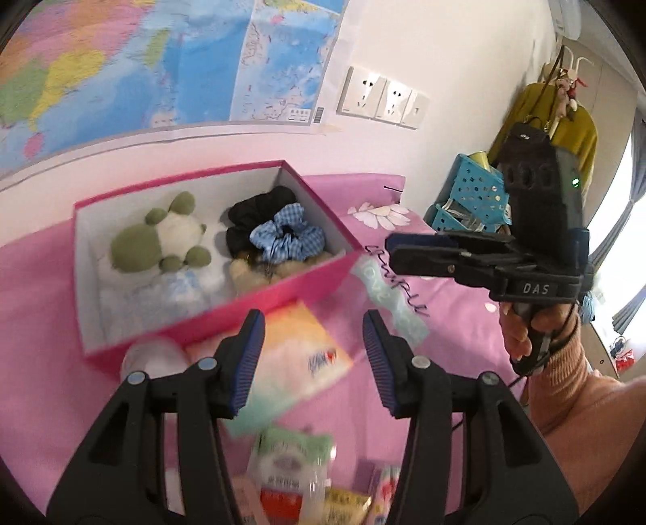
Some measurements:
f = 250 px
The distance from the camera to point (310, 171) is 42.6 cm.
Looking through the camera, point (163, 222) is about 24.5 cm away.
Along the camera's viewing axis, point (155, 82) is 18.5 cm out.
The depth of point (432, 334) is 31.4 cm.
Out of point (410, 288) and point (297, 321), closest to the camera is point (297, 321).
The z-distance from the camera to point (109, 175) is 22.4 cm.
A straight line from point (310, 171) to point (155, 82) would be 29.9 cm long.
